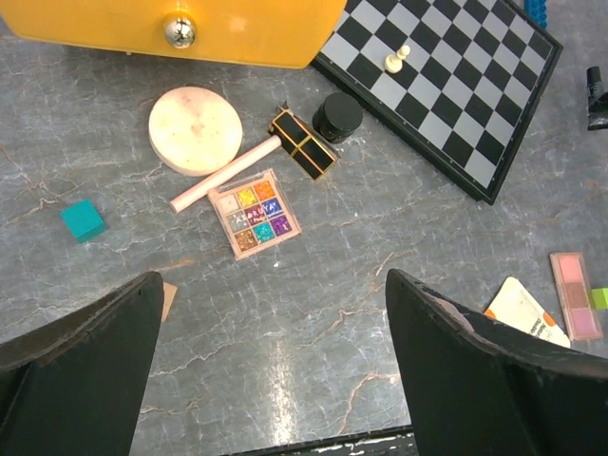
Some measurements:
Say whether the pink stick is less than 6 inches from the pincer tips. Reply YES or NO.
NO
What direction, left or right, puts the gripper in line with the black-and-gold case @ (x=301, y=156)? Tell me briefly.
Right, no doubt.
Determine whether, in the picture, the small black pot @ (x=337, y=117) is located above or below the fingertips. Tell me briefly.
In the picture, the small black pot @ (x=337, y=117) is above the fingertips.
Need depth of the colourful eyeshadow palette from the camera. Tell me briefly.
Maybe 15.5 inches.
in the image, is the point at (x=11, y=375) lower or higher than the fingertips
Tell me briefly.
The point at (x=11, y=375) is lower in the image.
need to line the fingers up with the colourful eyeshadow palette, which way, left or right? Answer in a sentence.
It's left for the colourful eyeshadow palette.
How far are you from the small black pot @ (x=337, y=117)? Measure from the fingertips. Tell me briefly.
Around 12.3 inches to the small black pot.
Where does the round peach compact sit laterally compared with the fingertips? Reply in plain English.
Roughly 3.0 inches to the left for the round peach compact.
